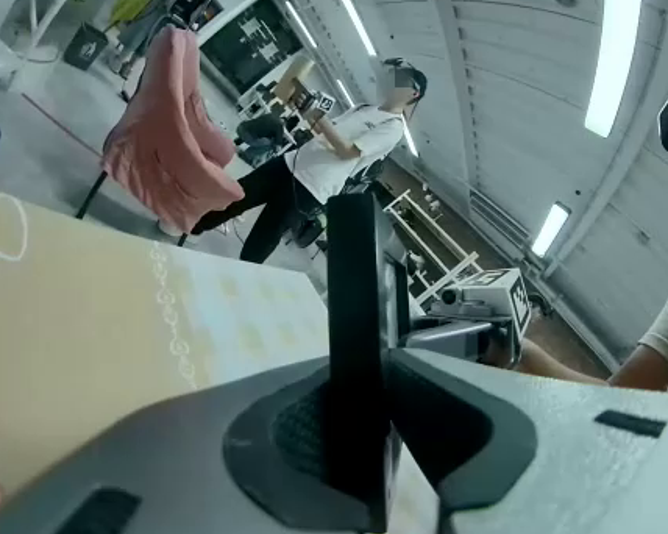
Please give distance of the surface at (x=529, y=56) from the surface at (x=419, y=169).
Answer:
360.2 centimetres
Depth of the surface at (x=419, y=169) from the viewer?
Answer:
466.3 centimetres
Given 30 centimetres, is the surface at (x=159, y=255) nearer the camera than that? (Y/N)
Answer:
Y
